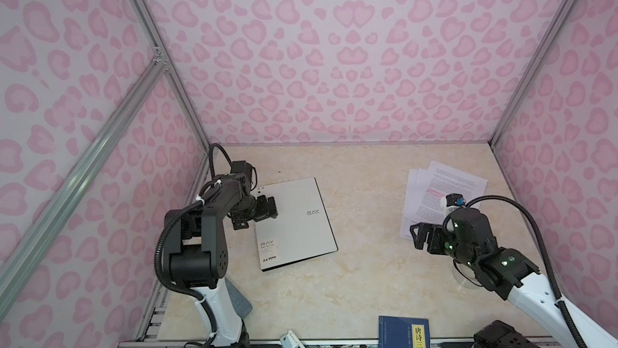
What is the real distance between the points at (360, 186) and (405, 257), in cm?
30.0
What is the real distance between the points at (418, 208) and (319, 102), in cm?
52.1
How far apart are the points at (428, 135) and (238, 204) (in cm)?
82.2
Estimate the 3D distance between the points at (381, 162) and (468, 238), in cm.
60.5
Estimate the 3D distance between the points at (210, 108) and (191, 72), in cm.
15.2
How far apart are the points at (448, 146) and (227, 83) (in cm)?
88.7
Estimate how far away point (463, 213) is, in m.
0.621
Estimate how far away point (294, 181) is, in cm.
111.5
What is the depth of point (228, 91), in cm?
106.8
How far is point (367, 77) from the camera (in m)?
1.035
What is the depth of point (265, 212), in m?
0.877
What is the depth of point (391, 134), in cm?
123.9
